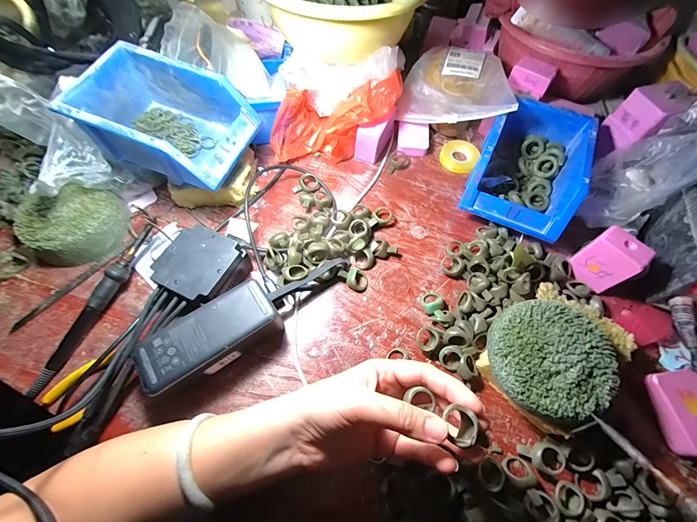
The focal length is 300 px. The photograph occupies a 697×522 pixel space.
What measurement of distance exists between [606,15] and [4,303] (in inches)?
33.84

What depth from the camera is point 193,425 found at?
247mm

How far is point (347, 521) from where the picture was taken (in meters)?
0.264

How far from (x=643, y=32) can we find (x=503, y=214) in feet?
1.158

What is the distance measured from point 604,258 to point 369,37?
37.9 centimetres

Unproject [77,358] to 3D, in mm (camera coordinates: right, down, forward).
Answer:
(-284, 102, 318)

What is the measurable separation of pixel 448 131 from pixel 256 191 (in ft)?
1.007

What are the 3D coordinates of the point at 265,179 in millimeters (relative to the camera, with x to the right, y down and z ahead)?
(-121, -119, 443)

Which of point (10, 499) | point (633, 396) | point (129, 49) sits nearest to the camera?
point (10, 499)

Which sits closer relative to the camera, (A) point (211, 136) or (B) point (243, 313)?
(B) point (243, 313)

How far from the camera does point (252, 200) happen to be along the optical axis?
0.418m

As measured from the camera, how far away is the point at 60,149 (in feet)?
1.072

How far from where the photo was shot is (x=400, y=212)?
0.421 meters

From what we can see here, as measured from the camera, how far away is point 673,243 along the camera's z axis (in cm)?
34.2

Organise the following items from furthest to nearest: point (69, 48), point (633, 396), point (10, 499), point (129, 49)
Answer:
point (69, 48)
point (129, 49)
point (633, 396)
point (10, 499)

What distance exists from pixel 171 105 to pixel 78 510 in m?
0.451

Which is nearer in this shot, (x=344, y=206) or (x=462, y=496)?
(x=462, y=496)

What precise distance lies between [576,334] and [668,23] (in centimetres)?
51.1

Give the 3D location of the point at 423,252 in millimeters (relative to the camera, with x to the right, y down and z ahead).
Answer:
(97, -12, 391)

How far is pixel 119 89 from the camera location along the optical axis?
0.383m

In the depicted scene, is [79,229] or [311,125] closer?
[79,229]

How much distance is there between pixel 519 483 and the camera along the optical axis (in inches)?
10.56

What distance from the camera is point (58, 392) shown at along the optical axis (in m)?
0.298
